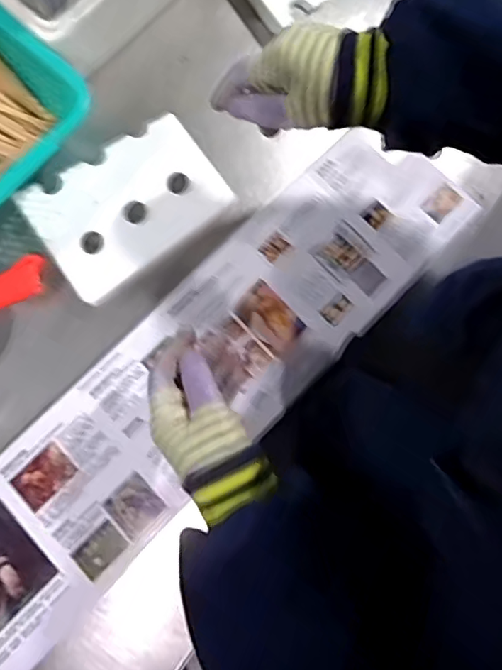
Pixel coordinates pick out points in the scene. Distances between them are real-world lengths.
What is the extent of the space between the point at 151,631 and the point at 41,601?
10.9 centimetres

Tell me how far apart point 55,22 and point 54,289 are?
0.275 metres

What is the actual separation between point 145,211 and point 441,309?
11.80 inches

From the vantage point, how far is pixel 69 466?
55.6cm

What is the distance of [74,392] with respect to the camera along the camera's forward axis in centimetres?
55.2

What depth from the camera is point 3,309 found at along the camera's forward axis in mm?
552

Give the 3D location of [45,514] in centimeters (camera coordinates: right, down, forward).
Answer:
(-20.9, 16.7, 55.4)

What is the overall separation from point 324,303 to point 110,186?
0.260 metres

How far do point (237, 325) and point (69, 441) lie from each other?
0.207 metres

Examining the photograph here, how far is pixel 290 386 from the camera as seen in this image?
0.581 meters

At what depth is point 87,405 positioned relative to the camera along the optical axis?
55.2 centimetres

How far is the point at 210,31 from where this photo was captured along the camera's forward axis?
22.98 inches

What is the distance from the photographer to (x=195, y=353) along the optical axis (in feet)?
1.427

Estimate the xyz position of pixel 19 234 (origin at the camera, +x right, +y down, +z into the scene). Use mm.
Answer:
(-259, -113, 550)

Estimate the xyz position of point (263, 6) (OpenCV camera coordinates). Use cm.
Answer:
(1.3, -38.8, 56.5)

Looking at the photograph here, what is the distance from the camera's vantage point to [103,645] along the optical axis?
582mm

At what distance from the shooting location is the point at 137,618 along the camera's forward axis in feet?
1.882
